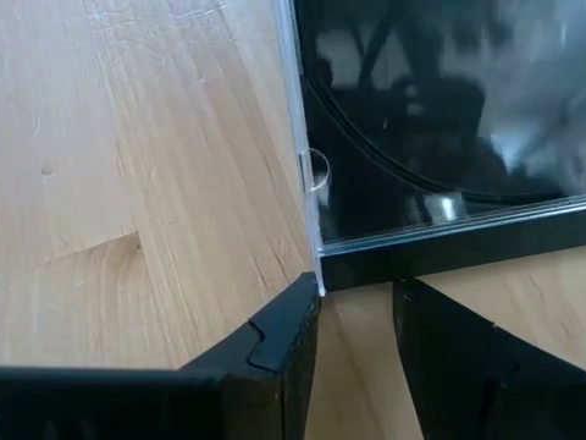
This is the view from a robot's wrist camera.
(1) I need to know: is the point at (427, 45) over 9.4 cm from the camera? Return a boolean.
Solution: true
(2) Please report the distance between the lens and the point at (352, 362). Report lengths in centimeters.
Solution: about 10.6 cm
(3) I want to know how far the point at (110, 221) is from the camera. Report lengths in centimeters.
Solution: about 12.0 cm
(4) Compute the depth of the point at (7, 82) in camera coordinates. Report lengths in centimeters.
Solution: about 13.9 cm
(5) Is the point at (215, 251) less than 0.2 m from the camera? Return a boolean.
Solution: true
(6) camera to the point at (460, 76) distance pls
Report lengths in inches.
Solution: about 4.7 in
